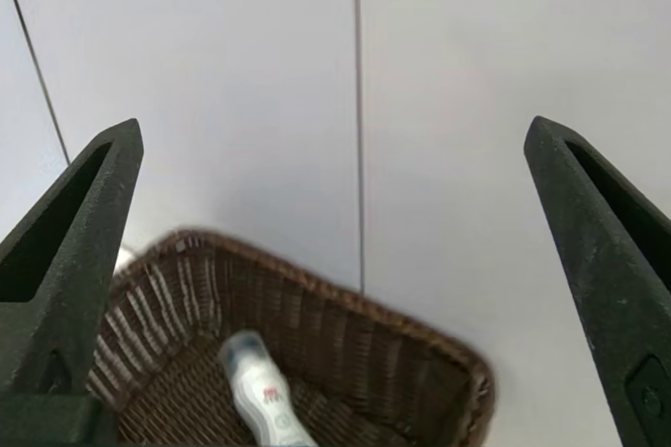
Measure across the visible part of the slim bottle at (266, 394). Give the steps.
Physical size ≈ 4.6 cm
Endpoints: (235, 410), (288, 384)
Size in the image = √((288 − 235)² + (410 − 384)²) = 59 px
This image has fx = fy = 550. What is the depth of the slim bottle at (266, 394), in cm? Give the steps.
Distance from the camera = focal length × physical size ÷ size in the image = 550 × 4.6 ÷ 59 = 42.9 cm
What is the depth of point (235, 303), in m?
0.492
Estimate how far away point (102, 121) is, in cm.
54.8
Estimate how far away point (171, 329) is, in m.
0.492
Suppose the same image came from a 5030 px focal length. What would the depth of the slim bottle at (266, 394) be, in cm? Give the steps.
Distance from the camera = focal length × physical size ÷ size in the image = 5030 × 4.6 ÷ 59 = 392.2 cm
